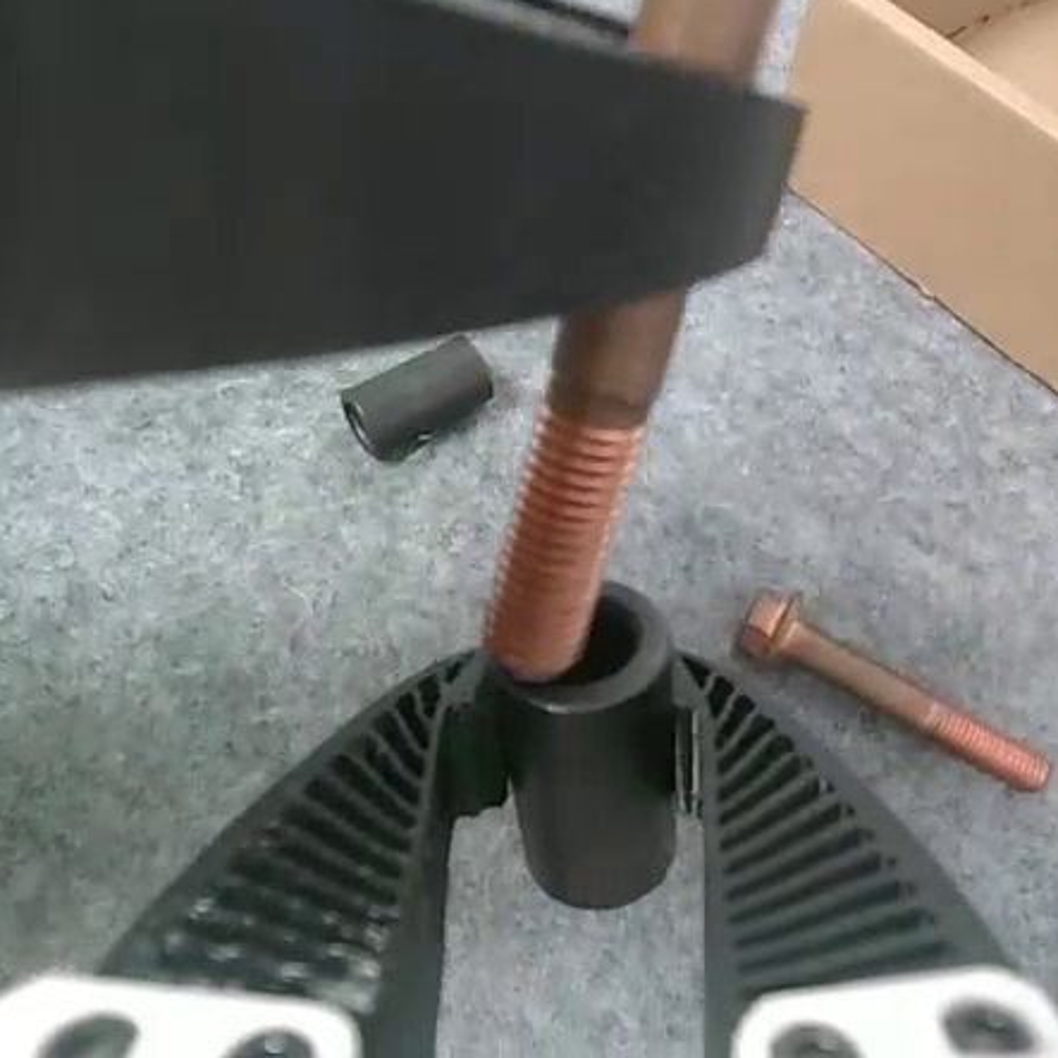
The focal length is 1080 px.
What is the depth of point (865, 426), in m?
0.29
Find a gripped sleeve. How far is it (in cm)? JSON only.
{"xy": [581, 772], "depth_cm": 11.9}
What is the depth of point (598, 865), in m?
0.13
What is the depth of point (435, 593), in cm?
25.3
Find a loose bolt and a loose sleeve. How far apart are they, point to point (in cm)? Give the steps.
Loose bolt: at (889, 689), depth: about 24.3 cm
Loose sleeve: at (414, 400), depth: about 26.5 cm
Gap in the image plane: about 12.8 cm
Depth gap = 26.5 - 24.3 = 2.2 cm
Distance = sqrt(gap in the image plane^2 + depth gap^2) = sqrt(12.8^2 + 2.2^2) = 13.0 cm
